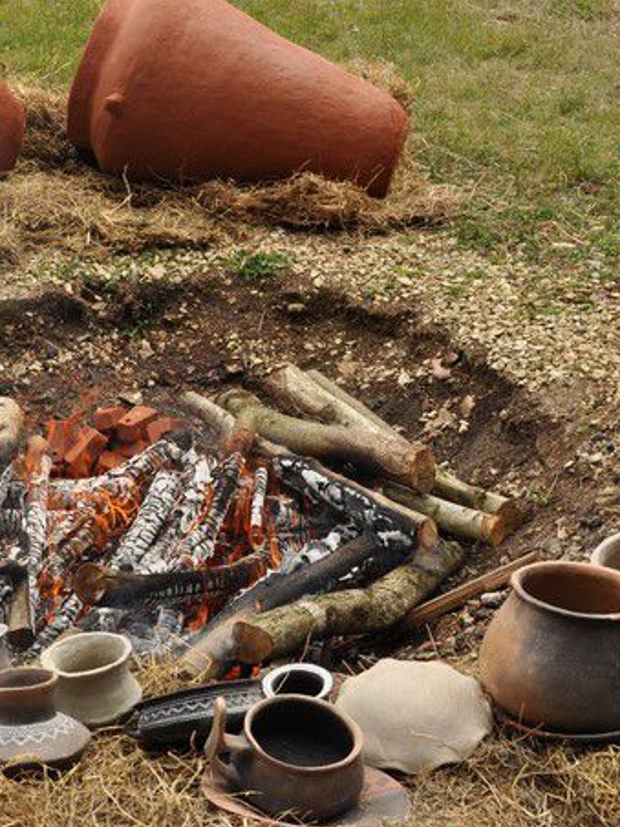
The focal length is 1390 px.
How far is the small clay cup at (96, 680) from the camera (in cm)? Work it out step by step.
Edge pixels: (72, 633), (110, 724)
Physical size ≈ 22.8 cm
Apparent size = √((110 - 72)² + (724 - 633)²) = 99 px
Depth = focal length × physical size / apparent size = 1390 × 22.8 / 99 = 320.1 cm
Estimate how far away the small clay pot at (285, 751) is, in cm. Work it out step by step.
Edge pixels: (204, 756), (363, 757)
Physical size ≈ 33.8 cm
Apparent size = √((363 - 204)² + (757 - 756)²) = 159 px
Depth = focal length × physical size / apparent size = 1390 × 33.8 / 159 = 295.5 cm
